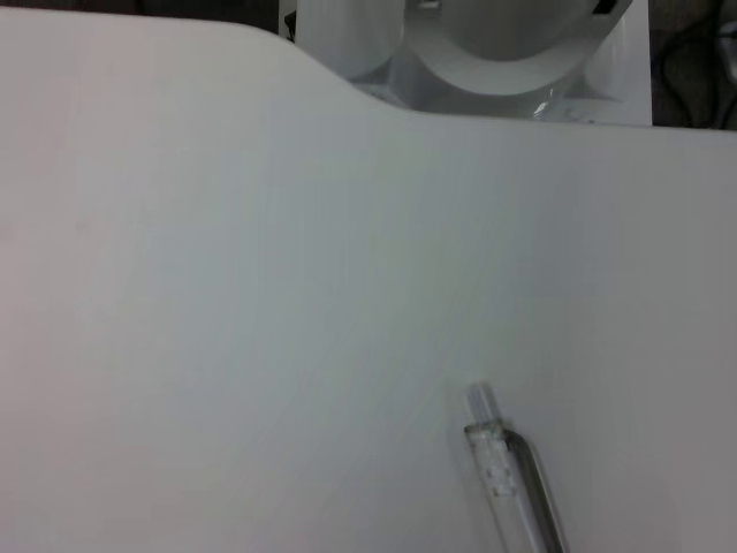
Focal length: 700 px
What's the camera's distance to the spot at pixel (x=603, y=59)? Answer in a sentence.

I'd estimate 75.5 cm.

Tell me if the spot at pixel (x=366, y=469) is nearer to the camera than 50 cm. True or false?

True

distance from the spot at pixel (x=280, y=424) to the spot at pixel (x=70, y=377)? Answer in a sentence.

They're about 5.9 cm apart.

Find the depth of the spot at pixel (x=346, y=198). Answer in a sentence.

The camera is 20.7 cm from the spot at pixel (x=346, y=198).

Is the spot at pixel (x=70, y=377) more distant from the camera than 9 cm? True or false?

True

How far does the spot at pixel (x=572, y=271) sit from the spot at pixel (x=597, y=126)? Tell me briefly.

Best guess: 4.7 cm.

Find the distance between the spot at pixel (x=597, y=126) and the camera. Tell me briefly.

About 21.7 cm from the camera.

